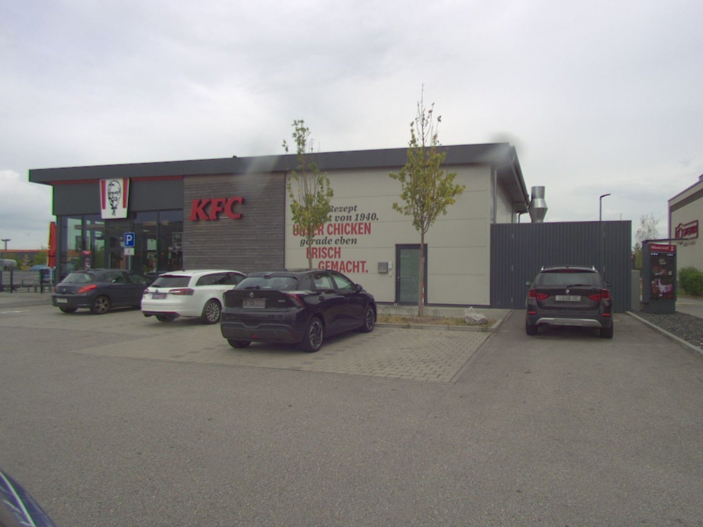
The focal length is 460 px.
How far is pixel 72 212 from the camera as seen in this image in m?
24.9

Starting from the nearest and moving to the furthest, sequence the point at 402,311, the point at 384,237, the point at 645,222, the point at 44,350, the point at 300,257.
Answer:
the point at 44,350 → the point at 402,311 → the point at 384,237 → the point at 300,257 → the point at 645,222

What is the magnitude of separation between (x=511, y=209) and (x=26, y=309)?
76.5 feet

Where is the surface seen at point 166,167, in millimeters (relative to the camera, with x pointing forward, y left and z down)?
(21986, 8527, -4346)

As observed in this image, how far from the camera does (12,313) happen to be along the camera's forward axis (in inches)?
682

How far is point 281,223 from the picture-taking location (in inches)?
780

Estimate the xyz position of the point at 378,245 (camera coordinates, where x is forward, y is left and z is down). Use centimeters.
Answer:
(1805, -110, -69)

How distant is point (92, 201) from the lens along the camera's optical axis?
2434 cm

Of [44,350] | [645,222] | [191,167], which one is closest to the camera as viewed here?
[44,350]

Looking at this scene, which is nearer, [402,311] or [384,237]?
[402,311]

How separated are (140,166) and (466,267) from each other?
16.1 m

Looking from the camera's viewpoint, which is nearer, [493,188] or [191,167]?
[493,188]

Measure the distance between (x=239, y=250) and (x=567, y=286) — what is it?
14865 mm

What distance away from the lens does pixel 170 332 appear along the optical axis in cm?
1175

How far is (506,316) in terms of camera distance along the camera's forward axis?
14245 millimetres

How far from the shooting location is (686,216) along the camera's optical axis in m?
31.0

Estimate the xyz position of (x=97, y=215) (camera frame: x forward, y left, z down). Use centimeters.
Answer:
(2424, 1283, -239)

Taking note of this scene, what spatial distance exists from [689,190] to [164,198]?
108 ft

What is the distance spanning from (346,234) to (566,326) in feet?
34.9

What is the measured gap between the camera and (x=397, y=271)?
59.0 feet

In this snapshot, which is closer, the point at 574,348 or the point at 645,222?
the point at 574,348

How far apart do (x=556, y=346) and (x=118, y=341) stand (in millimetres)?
9054

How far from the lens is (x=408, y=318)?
1283 centimetres
